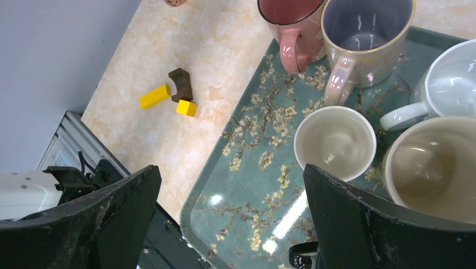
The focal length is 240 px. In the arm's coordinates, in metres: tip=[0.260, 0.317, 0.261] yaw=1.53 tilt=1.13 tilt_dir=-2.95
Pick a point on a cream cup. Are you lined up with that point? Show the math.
Cream cup: pixel (335, 143)
Spot straight below the gripper: (302, 180)
Error right in the picture ≈ 0.051 m
Error up in the picture ≈ 0.051 m
Picture right, in the arm's axes = (cos(yaw), sin(yaw)) = (cos(1.53), sin(1.53)) = (0.041, 0.999)
Picture up, in the arm's axes = (-sin(yaw), cos(yaw)) = (-0.999, 0.041)
Move = error right × picture right + error up × picture up = 0.051 × (0.041, 0.999) + 0.051 × (-0.999, 0.041) = (-0.049, 0.053) m
Goal = tip + move = (0.260, 0.317) + (-0.049, 0.053) = (0.211, 0.370) m
Distance to move = √((-0.049)² + 0.053²) = 0.072 m
Lined up (within 0.02 m)? 0.072 ≥ 0.02, so no
